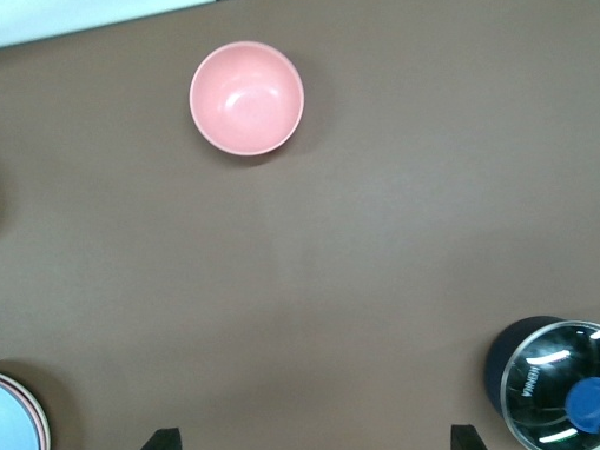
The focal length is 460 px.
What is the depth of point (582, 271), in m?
0.61
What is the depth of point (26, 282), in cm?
59.7
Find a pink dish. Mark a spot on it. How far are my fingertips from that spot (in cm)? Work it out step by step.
Where the fingertips would meet: at (317, 435), depth ≈ 16.4 cm
Pink dish: at (245, 90), depth ≈ 57.5 cm
Ahead = object depth − fingertip depth = 57.5 − 16.4 = 41.1 cm
Right of the fingertips ≈ -11.7 cm
Down from the fingertips ≈ -28.7 cm
Distance = √(ahead² + right² + down²) = √(41.1² + (-11.7)² + (-28.7)²) = 51.5 cm
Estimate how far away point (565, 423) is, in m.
0.52
